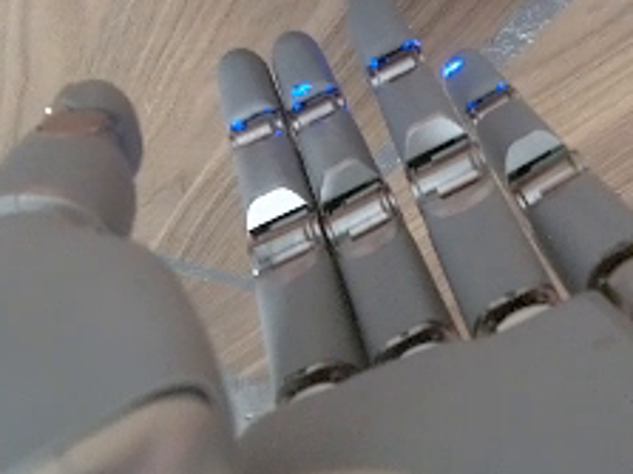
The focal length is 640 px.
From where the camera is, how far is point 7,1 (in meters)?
0.32

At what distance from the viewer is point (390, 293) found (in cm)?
10.8

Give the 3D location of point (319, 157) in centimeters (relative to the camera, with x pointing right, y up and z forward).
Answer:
(0.1, 1.5, 13.1)

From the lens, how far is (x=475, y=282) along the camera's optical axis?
102 mm

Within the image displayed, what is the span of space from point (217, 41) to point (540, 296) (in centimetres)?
26.0

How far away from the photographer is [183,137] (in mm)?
395

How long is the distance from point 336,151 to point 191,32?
21.6 centimetres

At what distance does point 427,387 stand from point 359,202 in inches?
2.09

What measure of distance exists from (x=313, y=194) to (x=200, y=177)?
31.4cm

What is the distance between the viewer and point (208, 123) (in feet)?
1.25

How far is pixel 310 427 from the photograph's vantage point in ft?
0.24

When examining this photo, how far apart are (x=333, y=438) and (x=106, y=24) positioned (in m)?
0.30

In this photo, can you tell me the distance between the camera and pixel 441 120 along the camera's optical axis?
0.12 m

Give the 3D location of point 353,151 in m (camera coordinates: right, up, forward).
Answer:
(0.008, 0.016, 0.129)

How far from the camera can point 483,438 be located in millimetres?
66

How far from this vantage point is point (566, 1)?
27.5 cm

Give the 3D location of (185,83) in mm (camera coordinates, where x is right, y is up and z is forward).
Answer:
(-68, 77, 353)
